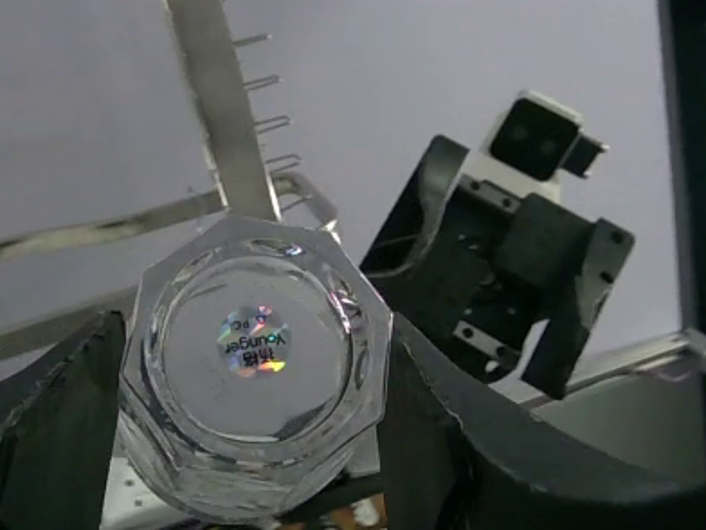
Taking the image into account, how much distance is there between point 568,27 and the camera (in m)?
0.870

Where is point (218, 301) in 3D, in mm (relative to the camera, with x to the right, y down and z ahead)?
(-24, 6, 123)

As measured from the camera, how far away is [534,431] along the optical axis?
8.8 cm

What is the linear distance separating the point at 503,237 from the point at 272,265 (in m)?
0.292

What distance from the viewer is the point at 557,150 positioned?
1.381ft

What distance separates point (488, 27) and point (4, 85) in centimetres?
56.2

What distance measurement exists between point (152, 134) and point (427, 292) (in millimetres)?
512

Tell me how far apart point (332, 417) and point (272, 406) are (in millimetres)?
11

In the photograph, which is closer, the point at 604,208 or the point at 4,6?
the point at 4,6

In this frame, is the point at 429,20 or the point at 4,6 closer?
the point at 4,6

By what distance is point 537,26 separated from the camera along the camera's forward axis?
0.859 m

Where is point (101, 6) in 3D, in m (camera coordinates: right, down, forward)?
(-0.274, -0.282, 0.732)

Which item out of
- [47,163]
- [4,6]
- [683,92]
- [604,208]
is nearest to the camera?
[4,6]

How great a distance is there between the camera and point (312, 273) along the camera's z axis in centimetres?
13.2

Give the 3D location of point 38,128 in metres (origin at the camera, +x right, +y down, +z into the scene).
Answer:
(-0.353, -0.153, 0.752)

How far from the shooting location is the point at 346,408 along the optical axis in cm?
12.5

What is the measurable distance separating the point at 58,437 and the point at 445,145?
328 mm

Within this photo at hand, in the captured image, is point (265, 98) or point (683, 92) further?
point (683, 92)

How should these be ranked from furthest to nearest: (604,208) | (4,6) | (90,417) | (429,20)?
(604,208), (429,20), (4,6), (90,417)

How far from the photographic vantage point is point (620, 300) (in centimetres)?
101.9

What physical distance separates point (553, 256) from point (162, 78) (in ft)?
1.764

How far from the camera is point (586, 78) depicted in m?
0.897

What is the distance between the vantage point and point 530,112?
42.2cm
